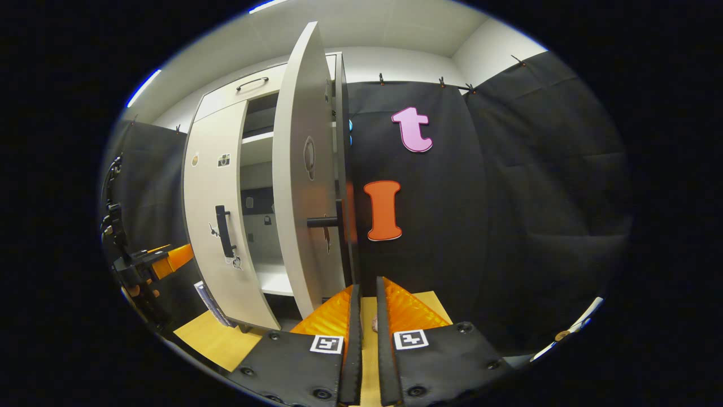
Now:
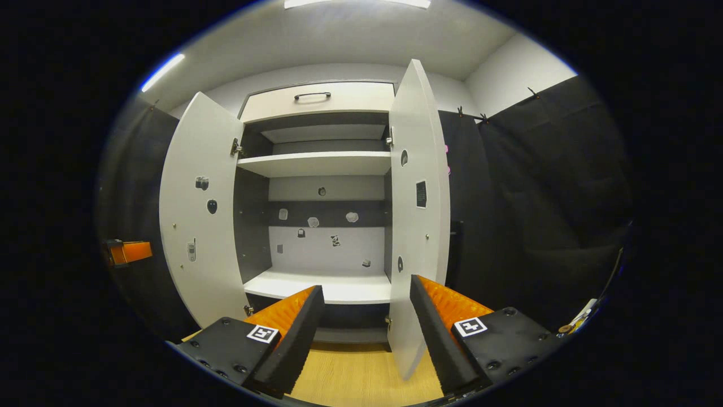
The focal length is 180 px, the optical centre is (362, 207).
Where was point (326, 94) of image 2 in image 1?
[264, 78]
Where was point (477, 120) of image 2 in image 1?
[462, 90]
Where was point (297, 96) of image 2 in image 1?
[239, 86]
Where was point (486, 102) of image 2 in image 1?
[473, 74]
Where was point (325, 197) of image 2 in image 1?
hidden
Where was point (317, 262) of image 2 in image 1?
hidden
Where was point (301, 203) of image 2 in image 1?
[265, 190]
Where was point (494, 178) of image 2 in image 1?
[485, 151]
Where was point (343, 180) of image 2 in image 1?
hidden
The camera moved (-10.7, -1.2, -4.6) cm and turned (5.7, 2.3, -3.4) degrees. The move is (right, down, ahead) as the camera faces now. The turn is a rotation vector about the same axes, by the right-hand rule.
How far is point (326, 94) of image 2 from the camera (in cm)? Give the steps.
Match in image 1: (264, 78)
Lens distortion: too large to triangulate
Depth by eye ≈ 28.2 cm
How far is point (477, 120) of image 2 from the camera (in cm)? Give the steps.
Match in image 1: (462, 90)
Lens distortion: too large to triangulate
Depth by eye ≈ 61.8 cm
